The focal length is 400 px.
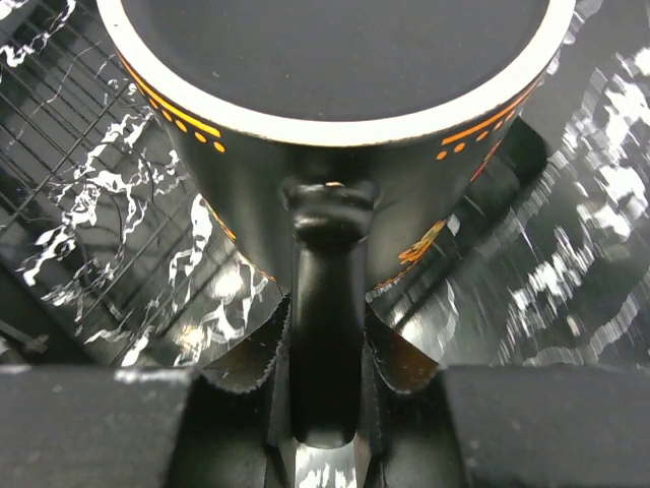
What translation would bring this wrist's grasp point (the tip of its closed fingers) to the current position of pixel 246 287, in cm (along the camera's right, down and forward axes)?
(-5.8, 0.8, 13.6)

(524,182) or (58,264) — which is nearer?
(524,182)

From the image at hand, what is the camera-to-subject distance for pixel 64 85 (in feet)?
1.019

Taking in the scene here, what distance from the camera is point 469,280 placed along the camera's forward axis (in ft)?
0.885

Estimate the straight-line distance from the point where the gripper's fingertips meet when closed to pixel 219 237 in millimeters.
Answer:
163

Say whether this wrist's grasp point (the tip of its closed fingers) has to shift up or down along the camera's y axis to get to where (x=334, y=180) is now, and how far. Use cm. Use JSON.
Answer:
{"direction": "up", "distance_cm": 3.2}

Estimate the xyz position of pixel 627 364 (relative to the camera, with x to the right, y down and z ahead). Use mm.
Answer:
(194, 75, 256)

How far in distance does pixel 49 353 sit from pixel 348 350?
0.240 meters

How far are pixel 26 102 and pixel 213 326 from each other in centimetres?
23.6

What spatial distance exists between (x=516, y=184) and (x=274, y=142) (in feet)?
0.804

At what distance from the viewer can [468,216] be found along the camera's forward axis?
0.272 metres

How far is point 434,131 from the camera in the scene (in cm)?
6.9

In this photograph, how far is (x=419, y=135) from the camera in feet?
0.226

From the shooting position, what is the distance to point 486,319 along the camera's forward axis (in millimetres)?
267

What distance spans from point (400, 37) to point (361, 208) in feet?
0.114

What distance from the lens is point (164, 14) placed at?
7.8cm

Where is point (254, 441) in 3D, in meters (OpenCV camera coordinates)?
(-0.012, 0.031, 0.063)

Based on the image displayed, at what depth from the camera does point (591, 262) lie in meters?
0.262

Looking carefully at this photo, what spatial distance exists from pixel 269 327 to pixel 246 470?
1.65 inches

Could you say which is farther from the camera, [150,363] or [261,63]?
[150,363]

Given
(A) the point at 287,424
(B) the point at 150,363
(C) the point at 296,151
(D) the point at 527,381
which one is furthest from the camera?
(B) the point at 150,363

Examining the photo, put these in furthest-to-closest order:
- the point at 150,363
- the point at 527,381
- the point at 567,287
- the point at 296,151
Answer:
the point at 150,363 > the point at 567,287 > the point at 296,151 > the point at 527,381

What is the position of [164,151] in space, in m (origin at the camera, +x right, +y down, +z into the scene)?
(-0.125, -0.073, 0.299)

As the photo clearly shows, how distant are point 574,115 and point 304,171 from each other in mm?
271

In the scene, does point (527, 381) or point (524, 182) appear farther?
point (524, 182)

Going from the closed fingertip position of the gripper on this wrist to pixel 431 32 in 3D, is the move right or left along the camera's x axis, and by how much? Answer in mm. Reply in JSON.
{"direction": "right", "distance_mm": 22}

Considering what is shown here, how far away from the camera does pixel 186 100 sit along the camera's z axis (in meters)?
0.071
